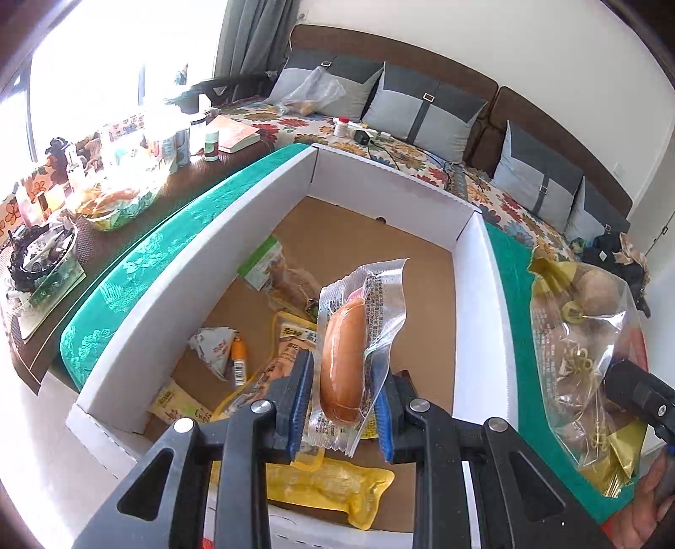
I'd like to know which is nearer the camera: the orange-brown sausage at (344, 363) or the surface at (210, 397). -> orange-brown sausage at (344, 363)
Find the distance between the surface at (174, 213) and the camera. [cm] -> 49.2
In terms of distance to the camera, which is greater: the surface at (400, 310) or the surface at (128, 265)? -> surface at (128, 265)
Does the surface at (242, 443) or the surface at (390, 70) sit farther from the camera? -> surface at (390, 70)
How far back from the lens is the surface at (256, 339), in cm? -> 26.1
